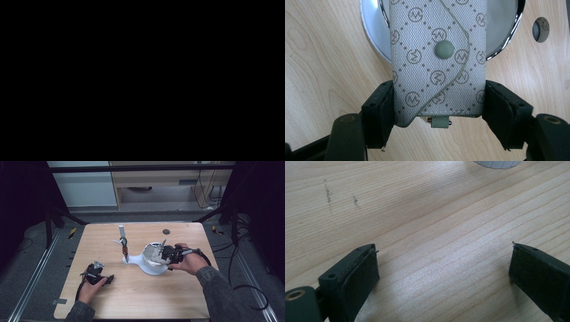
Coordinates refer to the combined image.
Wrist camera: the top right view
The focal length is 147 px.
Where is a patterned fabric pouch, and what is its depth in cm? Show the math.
Location: (437, 57)
Endpoints: (392, 64), (484, 64)
Size in the image = 484 - 392 = 92 px
Real size: about 5.2 cm
Depth = focal length * real size / size in the image = 147 * 5.2 / 92 = 8.3 cm
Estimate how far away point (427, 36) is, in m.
0.078
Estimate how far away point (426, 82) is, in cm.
8.1
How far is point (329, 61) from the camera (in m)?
0.175
